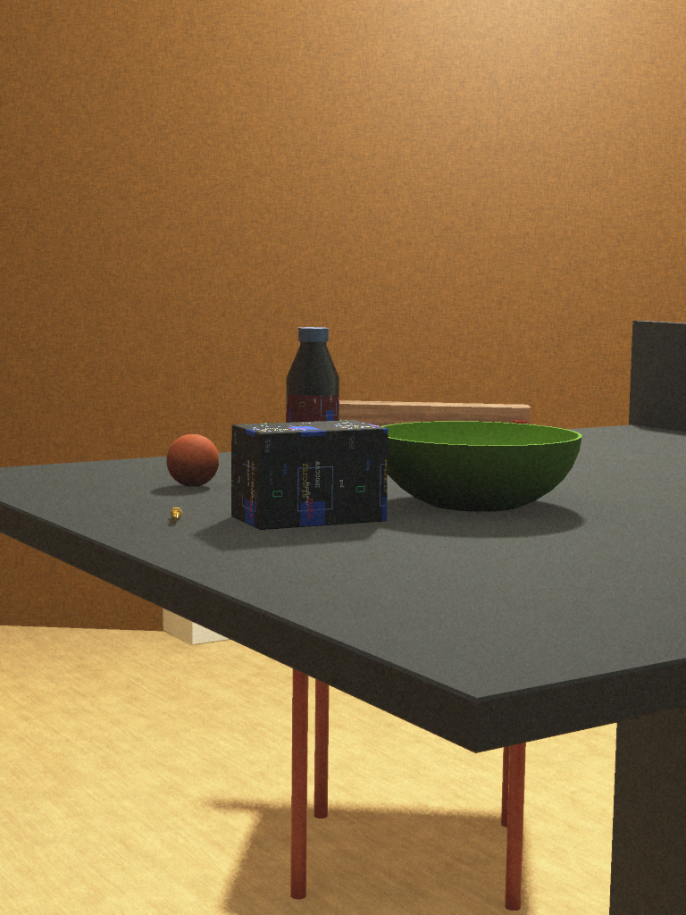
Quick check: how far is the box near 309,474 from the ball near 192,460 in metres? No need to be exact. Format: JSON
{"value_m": 0.2}
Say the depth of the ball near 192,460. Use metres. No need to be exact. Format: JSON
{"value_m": 1.4}
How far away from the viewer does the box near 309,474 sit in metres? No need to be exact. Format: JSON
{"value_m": 1.2}
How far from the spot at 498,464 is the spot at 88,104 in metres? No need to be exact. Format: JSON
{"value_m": 3.3}
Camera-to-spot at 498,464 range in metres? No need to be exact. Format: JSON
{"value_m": 1.3}
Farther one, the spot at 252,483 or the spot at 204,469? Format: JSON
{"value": "spot at 204,469"}
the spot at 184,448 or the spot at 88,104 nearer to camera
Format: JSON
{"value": "spot at 184,448"}
